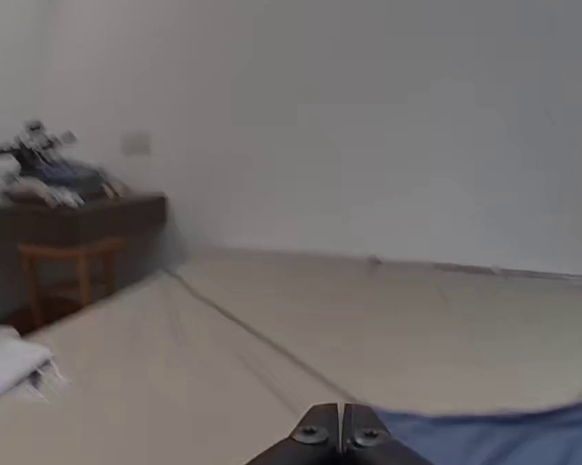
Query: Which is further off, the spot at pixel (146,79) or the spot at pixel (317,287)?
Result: The spot at pixel (146,79) is farther.
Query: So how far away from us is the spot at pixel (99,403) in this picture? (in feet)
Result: 1.9 ft, roughly.
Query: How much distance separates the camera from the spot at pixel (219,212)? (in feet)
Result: That's 5.6 ft.
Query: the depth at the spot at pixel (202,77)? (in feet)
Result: About 5.4 ft from the camera.
